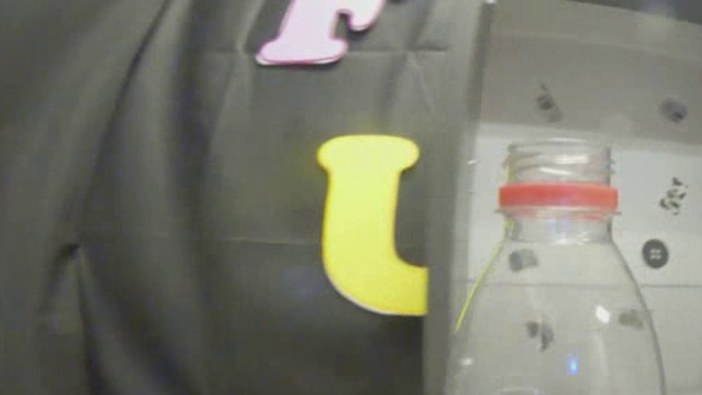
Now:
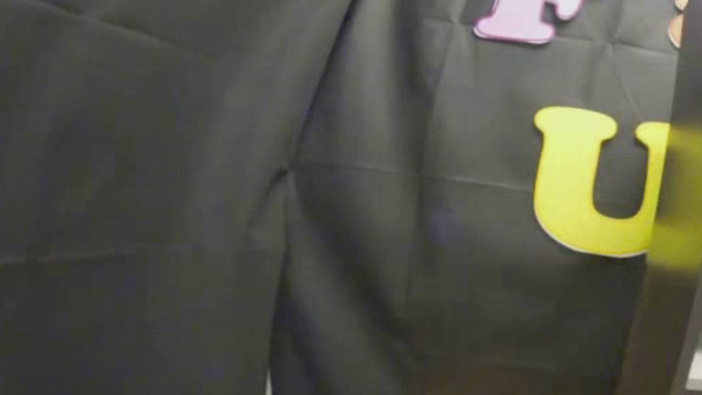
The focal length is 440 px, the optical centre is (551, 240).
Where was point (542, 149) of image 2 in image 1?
[328, 191]
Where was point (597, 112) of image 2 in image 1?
[394, 136]
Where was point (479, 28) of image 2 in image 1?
[262, 54]
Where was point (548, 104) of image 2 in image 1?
[335, 134]
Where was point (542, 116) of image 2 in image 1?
[326, 150]
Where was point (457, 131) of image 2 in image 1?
[233, 179]
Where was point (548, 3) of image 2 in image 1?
[342, 15]
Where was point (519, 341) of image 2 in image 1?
out of view
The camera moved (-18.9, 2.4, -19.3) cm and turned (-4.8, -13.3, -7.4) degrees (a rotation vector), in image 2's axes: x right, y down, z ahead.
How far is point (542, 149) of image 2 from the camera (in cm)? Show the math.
In image 1: (328, 191)
Lens distortion: too large to triangulate
Depth ≈ 95.5 cm
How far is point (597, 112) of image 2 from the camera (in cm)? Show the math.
In image 1: (394, 136)
Lens distortion: too large to triangulate
Depth ≈ 97.1 cm
